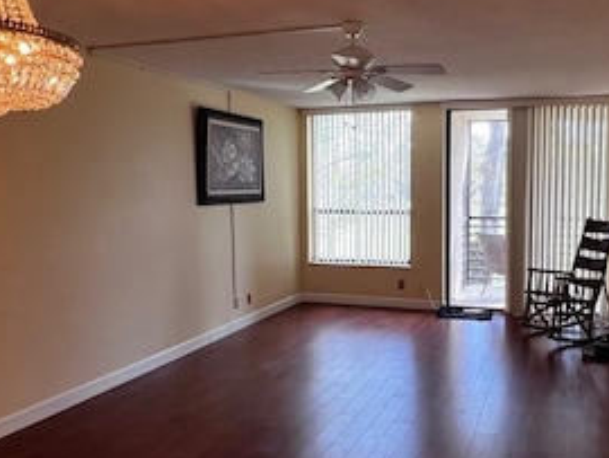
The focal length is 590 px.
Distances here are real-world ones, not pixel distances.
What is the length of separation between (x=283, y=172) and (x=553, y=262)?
3087mm

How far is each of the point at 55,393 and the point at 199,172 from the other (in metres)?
2.10

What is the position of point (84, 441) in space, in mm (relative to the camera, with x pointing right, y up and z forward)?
(-1179, -1175, 3480)

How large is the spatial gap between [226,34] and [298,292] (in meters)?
4.04

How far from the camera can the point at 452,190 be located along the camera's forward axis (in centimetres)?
646

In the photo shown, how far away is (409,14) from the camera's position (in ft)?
9.84

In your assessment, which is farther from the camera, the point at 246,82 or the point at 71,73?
the point at 246,82

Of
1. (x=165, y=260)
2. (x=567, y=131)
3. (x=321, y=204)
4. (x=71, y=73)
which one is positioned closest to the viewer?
(x=71, y=73)

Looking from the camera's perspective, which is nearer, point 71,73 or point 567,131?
point 71,73

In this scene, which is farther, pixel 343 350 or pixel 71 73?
pixel 343 350

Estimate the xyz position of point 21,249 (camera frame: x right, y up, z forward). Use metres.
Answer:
(-1.59, -0.12, 3.68)

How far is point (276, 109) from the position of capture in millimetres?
6454

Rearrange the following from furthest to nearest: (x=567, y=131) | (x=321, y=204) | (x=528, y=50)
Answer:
(x=321, y=204) → (x=567, y=131) → (x=528, y=50)

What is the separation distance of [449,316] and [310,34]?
3608mm

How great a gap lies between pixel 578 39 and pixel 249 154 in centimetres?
329

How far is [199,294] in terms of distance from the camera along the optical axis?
5270 millimetres

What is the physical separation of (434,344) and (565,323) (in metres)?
1.30

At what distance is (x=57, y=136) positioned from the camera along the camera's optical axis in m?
3.90

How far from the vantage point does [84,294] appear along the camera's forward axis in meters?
4.12

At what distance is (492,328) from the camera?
18.2ft

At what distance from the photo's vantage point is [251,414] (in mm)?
3727

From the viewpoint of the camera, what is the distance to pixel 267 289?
6.41 metres

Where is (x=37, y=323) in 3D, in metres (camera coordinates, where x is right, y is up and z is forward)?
(-1.54, -0.56, 3.78)
